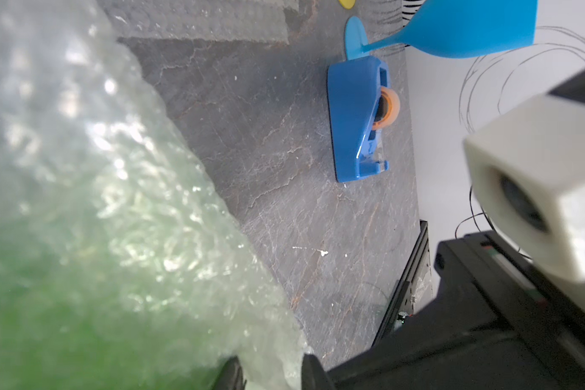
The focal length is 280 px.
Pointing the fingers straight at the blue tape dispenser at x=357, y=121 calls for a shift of 89 millimetres right and 25 millimetres up.
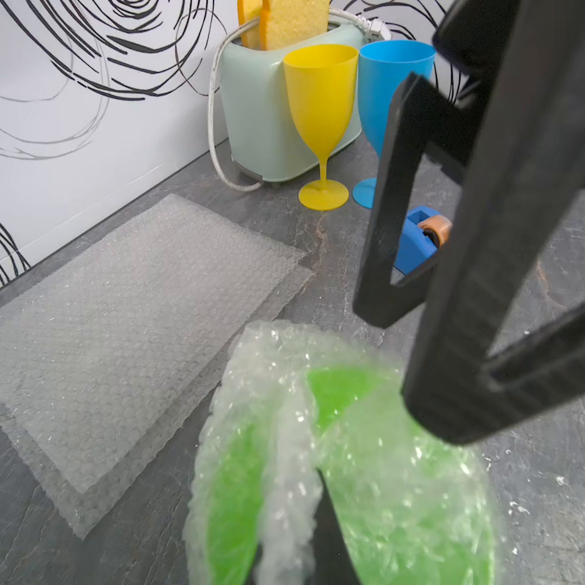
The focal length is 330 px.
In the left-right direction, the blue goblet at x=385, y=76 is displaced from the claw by 94 millimetres right.
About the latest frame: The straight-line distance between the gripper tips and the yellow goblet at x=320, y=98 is 374 millimetres.
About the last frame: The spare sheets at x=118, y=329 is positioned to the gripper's left.
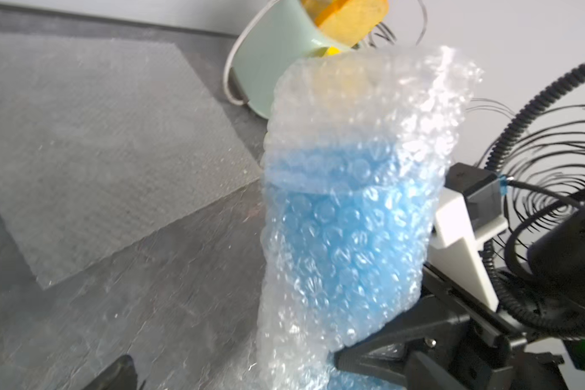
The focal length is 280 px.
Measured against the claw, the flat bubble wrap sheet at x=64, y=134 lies left.
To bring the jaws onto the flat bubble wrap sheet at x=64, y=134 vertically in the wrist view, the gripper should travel 14 millimetres up.
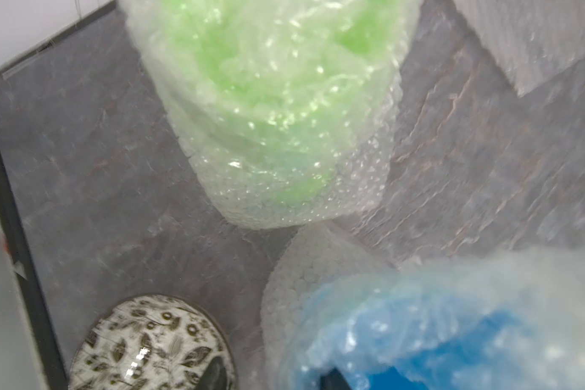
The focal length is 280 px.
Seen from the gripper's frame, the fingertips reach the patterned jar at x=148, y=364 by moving 86 millimetres left, 99 millimetres down and 68 millimetres forward.
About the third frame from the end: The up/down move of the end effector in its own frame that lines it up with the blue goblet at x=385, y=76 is 126 millimetres up.
